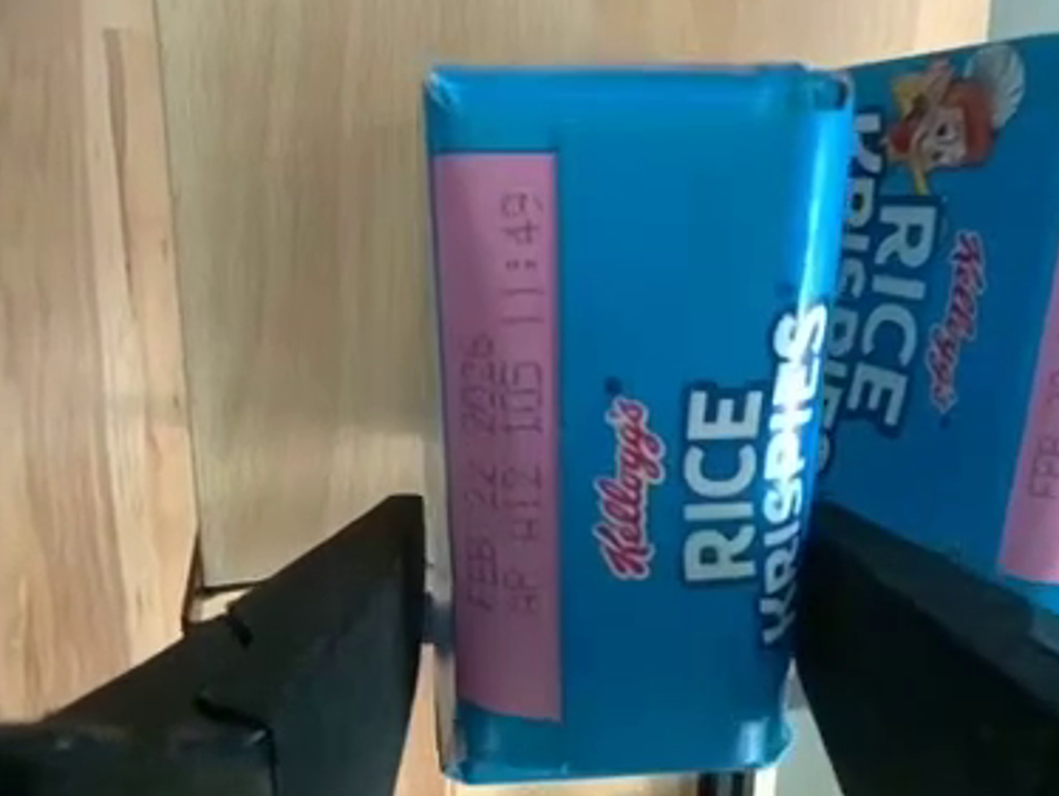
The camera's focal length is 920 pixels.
Question: The blue cereal box at pixel (x=635, y=185) — depth? Reply in plain English.
Answer: The estimated depth of the blue cereal box at pixel (x=635, y=185) from the camera is 7.9 centimetres.

Question: Can I get the width of the blue cereal box at pixel (x=635, y=185)? Reply in plain English.
Answer: A grasp on the blue cereal box at pixel (x=635, y=185) requires a jaw opening of about 3.5 centimetres.

Question: Give me a length estimate for the blue cereal box at pixel (x=635, y=185). Reply in plain English.
Answer: At full length, the blue cereal box at pixel (x=635, y=185) measures close to 7.1 centimetres.

